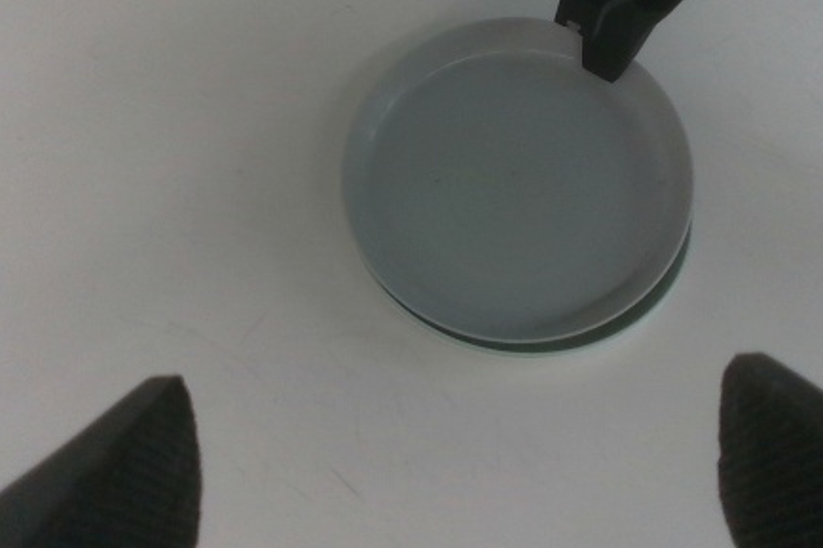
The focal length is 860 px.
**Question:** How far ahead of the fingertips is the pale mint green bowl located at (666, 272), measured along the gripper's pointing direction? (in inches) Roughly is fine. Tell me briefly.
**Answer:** 11 inches from the fingertips.

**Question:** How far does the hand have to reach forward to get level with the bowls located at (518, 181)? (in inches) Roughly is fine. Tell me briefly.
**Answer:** The bowls located at (518, 181): 14 inches.

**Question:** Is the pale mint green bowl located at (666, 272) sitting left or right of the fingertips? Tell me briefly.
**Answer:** Right for the pale mint green bowl located at (666, 272).

